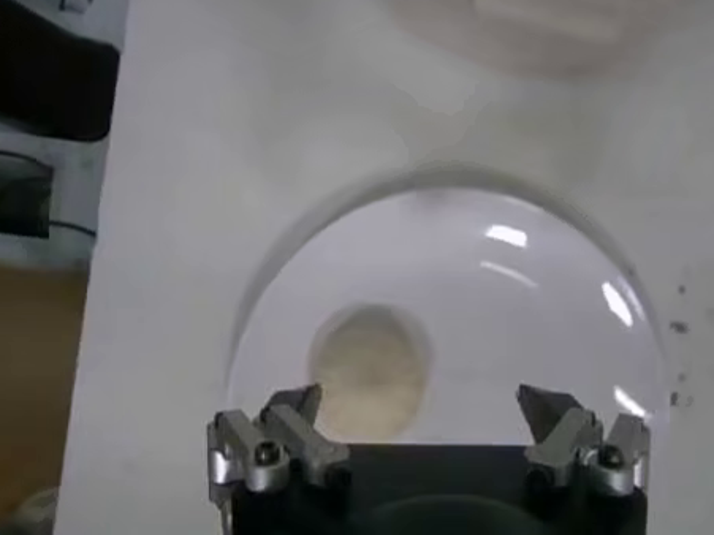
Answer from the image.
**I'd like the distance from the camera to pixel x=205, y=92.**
39.5 centimetres.

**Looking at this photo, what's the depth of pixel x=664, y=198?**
39.2 centimetres.

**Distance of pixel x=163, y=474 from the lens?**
37.2 centimetres.

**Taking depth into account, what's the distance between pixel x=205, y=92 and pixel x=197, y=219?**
9.5 centimetres.

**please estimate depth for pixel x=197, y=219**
38.7 centimetres.

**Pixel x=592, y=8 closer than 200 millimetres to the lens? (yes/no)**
No.

